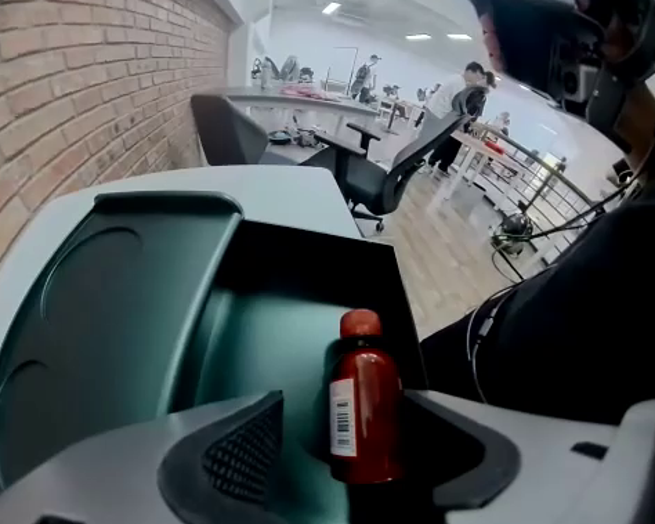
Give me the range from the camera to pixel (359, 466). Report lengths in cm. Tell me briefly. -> About 6.5 centimetres from the camera.
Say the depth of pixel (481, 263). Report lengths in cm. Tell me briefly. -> 160.0 centimetres or so.
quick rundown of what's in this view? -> A red bottle with a white barcode label sits between the gripper fingers, by a dark green container on a white table. Behind it are black office chairs, desks and a few people in a bright room with a wood-look floor. A brick wall runs along the left side.
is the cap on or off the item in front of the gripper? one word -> On
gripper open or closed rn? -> It's open, with the fingers spread apart.
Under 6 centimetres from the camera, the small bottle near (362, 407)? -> No
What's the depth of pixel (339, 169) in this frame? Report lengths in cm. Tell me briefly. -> 97.4 centimetres, roughly.
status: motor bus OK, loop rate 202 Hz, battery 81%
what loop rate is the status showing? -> The loop rate is 202 Hz.
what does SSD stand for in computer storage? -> Solid-state drive
